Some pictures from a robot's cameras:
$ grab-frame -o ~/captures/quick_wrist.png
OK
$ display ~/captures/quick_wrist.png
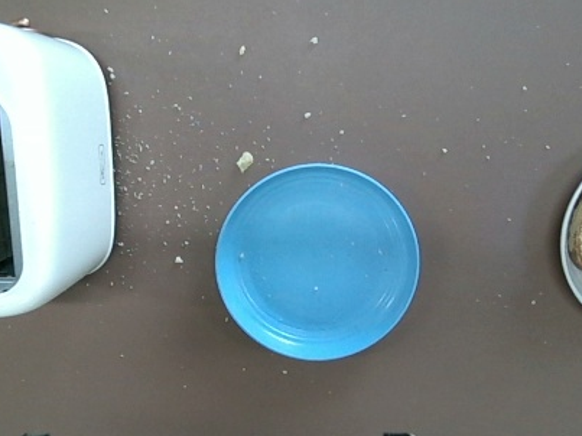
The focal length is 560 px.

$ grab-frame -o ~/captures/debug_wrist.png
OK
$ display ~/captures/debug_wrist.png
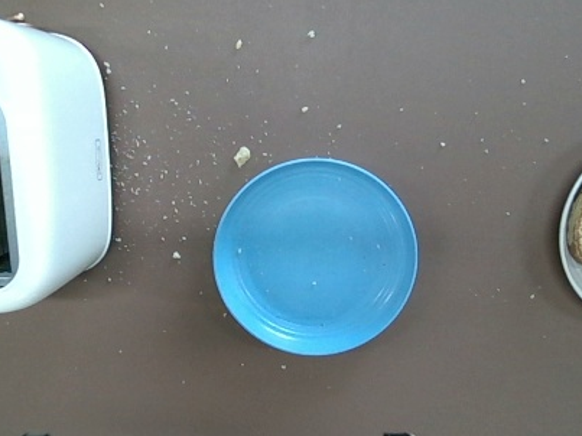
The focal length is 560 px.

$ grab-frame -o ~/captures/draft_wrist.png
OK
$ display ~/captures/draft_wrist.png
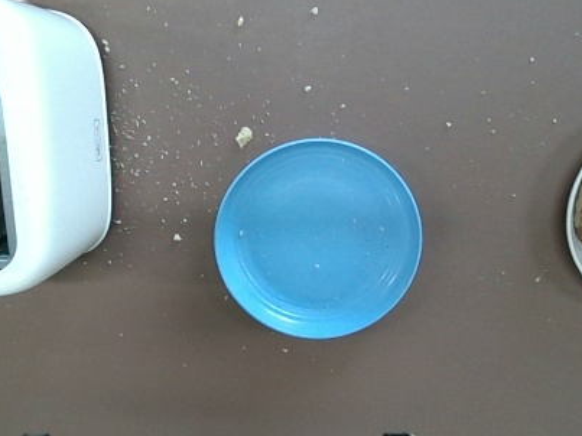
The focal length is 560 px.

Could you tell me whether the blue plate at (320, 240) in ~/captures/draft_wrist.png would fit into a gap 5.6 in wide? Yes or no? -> No.
